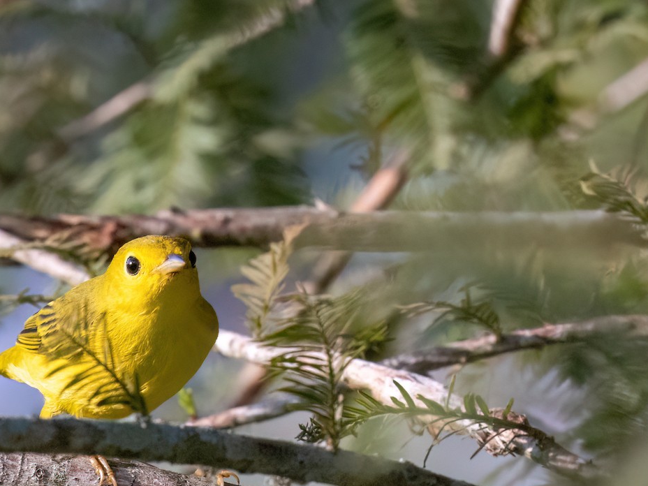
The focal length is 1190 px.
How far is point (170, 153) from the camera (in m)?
0.541
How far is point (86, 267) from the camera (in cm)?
50.0
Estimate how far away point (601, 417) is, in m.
0.330
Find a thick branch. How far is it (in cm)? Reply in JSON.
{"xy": [429, 391], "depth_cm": 38.7}
